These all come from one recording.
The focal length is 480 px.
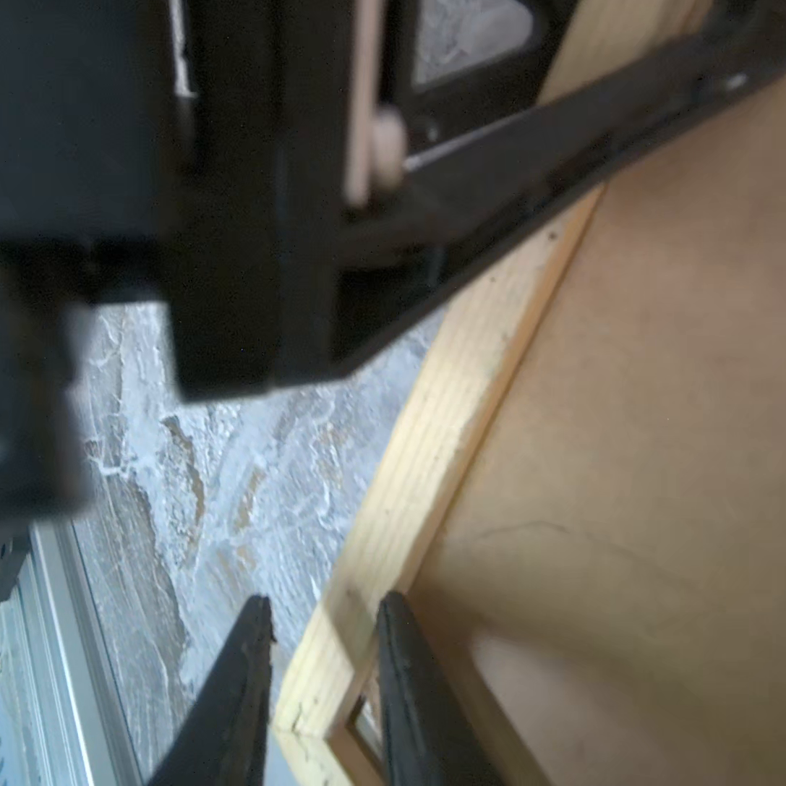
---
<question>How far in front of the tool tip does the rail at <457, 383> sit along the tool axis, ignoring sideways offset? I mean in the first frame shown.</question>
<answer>2.0 centimetres forward.</answer>
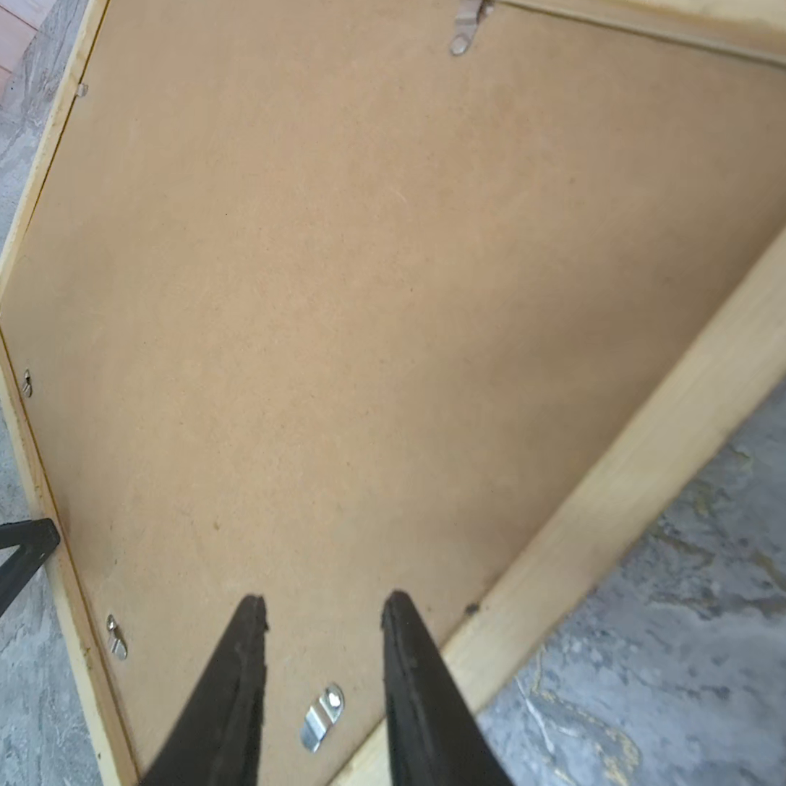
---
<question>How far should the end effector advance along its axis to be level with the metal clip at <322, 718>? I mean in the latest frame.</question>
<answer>The metal clip at <322, 718> is 2.8 centimetres ahead.</answer>
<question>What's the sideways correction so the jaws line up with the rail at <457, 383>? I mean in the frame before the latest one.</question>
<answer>Best guess: 2.8 centimetres to the right.</answer>
